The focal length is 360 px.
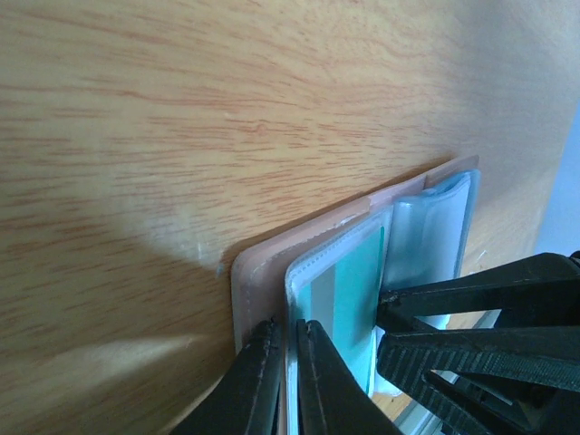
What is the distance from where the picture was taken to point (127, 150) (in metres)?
0.060

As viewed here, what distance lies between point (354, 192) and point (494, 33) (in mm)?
134

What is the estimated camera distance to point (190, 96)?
6.6 cm

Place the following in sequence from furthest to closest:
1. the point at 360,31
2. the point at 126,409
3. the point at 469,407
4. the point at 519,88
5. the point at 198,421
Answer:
the point at 519,88 → the point at 469,407 → the point at 360,31 → the point at 126,409 → the point at 198,421

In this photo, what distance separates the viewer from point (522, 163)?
317mm

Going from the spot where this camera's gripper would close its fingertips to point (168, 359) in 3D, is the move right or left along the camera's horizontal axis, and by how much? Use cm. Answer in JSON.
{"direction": "left", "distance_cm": 2.7}

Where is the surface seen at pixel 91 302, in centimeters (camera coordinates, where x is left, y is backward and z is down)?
(3.4, -6.2, 1.5)

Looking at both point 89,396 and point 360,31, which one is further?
point 360,31

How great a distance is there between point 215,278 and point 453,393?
0.095m

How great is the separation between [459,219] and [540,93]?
0.222 meters

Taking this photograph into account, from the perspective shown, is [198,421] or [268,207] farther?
[268,207]

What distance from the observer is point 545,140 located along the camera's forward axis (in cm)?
37.9

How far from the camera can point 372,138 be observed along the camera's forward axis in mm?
117

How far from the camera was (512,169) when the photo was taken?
0.954ft

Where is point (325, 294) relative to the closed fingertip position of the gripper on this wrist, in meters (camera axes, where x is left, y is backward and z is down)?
(-0.011, -0.009, -0.010)

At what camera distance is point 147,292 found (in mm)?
70

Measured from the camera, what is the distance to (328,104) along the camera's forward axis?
0.316 feet

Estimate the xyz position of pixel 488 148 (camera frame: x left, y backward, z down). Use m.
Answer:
(-0.126, -0.221, -0.042)

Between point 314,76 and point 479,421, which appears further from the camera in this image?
point 479,421

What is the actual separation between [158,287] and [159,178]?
0.022 metres

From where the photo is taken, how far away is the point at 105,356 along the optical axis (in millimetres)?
67

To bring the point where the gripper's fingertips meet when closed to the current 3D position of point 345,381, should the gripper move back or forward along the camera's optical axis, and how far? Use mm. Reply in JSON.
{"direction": "back", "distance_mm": 32}

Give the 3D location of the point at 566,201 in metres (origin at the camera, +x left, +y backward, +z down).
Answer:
(-0.445, -0.558, -0.021)

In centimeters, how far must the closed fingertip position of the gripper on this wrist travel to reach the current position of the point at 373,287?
4.9

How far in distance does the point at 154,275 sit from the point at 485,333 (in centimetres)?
10.2

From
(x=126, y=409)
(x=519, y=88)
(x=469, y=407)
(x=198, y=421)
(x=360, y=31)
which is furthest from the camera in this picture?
(x=519, y=88)

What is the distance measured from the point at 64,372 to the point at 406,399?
22.6 centimetres
